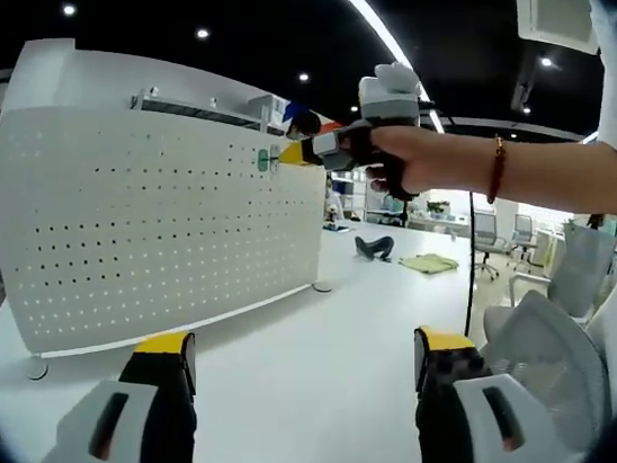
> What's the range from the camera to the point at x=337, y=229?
62.9 in or so.
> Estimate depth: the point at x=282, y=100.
The point at x=282, y=100 sits about 115.9 in away.
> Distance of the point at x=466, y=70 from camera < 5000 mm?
Yes.
